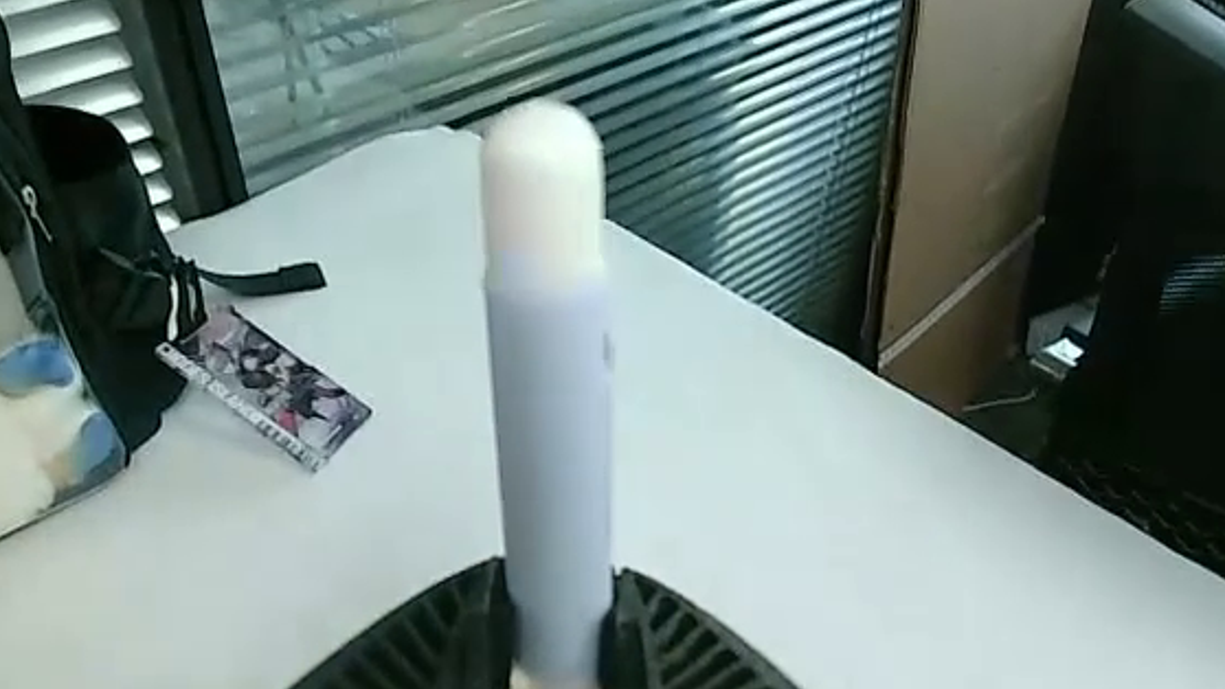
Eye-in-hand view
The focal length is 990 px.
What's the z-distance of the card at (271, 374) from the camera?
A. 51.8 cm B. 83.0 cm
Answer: A
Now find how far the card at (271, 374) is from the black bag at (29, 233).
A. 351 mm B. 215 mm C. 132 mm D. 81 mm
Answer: C
